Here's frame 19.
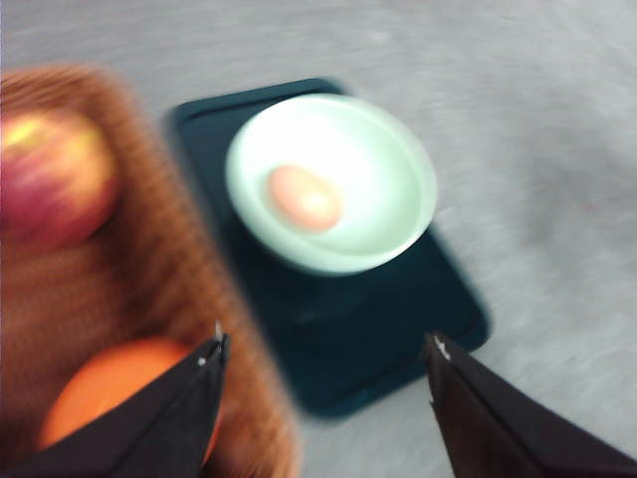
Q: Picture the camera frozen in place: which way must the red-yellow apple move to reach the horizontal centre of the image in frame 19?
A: right
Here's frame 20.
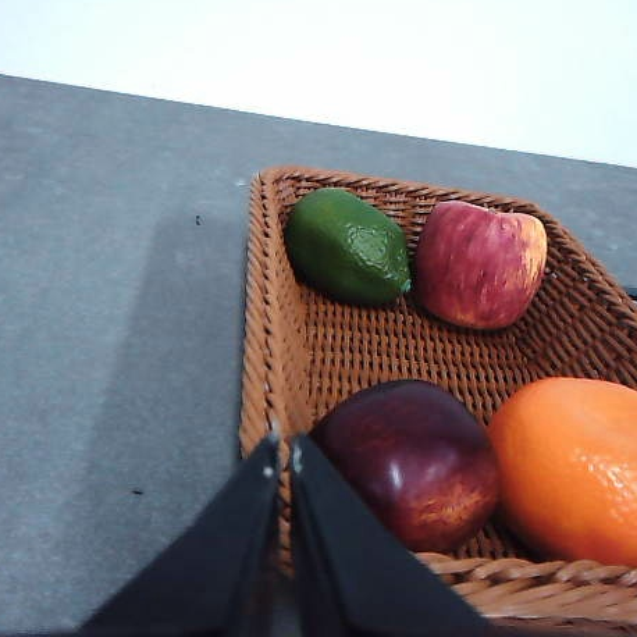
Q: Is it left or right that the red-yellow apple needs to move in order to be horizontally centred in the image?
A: left
